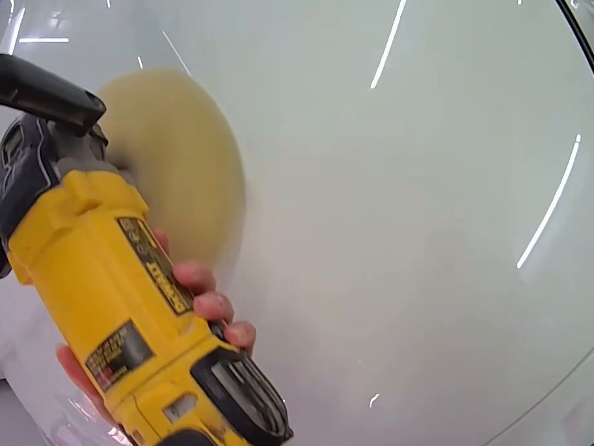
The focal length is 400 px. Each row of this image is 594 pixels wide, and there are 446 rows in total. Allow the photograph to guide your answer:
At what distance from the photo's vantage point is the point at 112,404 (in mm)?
185

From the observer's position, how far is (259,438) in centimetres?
18.1

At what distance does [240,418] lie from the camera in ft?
0.590

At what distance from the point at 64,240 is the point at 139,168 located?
0.152m

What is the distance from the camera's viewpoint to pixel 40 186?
190 mm

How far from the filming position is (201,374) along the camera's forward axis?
184mm

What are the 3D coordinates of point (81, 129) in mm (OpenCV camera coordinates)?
(-142, -64, 232)

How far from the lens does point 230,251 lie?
34.3 cm

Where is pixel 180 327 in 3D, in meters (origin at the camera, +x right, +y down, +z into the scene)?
(-0.060, 0.054, 0.196)

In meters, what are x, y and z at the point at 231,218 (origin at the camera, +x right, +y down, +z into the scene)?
(-0.055, -0.004, 0.331)

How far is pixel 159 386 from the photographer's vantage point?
176mm

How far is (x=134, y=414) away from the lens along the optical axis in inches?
6.78

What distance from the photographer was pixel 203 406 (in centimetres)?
17.7
